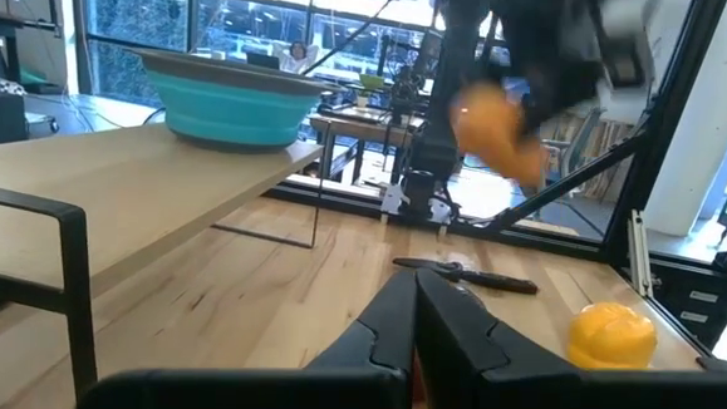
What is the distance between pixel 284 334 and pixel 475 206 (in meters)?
0.50

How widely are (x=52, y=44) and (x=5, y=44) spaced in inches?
13.89

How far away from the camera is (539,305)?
52.8 centimetres

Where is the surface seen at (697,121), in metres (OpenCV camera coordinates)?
(2.836, -0.711, 3.316)

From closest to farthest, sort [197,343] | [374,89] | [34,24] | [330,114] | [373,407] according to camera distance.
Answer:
[373,407]
[197,343]
[330,114]
[374,89]
[34,24]

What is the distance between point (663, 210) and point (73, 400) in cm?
435.3

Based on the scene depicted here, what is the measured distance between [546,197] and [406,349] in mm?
705

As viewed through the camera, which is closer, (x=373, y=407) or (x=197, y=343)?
(x=373, y=407)

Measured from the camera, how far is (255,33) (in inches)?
153.82

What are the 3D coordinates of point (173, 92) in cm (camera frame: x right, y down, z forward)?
(-17.9, -10.6, 39.6)

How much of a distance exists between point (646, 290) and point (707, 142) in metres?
3.78

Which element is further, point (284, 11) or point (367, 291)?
point (284, 11)

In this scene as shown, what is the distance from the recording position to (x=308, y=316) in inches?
16.78

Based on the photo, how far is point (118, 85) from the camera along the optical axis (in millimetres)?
4116

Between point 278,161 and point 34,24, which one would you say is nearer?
point 278,161

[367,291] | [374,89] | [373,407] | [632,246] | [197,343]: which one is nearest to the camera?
[373,407]

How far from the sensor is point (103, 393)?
0.114 feet

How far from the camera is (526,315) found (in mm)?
497

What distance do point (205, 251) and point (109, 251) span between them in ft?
1.11

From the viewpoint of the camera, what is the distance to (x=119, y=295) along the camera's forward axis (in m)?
0.41

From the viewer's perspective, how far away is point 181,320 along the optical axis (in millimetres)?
389

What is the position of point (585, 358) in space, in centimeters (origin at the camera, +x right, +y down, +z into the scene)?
(21.2, 14.6, 37.2)

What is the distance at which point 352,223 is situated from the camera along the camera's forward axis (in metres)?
0.71
